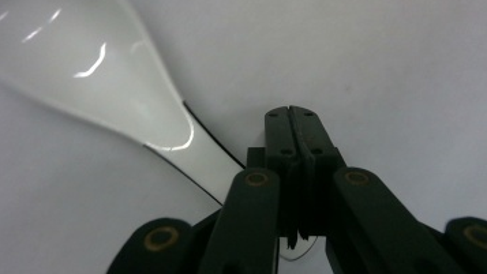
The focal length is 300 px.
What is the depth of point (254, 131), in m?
0.111
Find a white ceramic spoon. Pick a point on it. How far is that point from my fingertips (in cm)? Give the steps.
Where the fingertips would meet: at (289, 130), depth ≈ 11.4 cm
White ceramic spoon: at (66, 47), depth ≈ 8.7 cm
Ahead = object depth - fingertip depth = 8.7 - 11.4 = -2.7 cm
Right of the fingertips ≈ -6.8 cm
Down from the fingertips ≈ -2.6 cm
Total distance = sqrt(ahead^2 + right^2 + down^2) = sqrt((-2.7)^2 + (-6.8)^2 + (-2.6)^2) = 7.8 cm
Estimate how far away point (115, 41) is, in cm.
10.3
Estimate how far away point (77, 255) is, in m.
0.099
